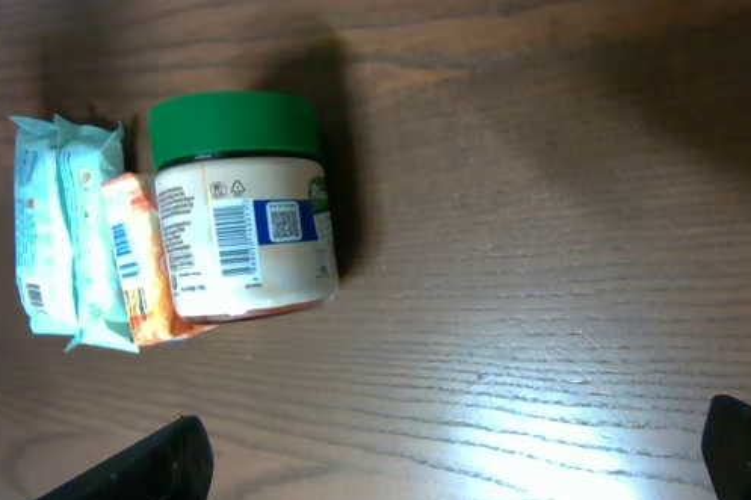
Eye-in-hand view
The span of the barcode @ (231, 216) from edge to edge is 1.3 centimeters.
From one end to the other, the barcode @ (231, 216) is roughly 2.6 centimeters.
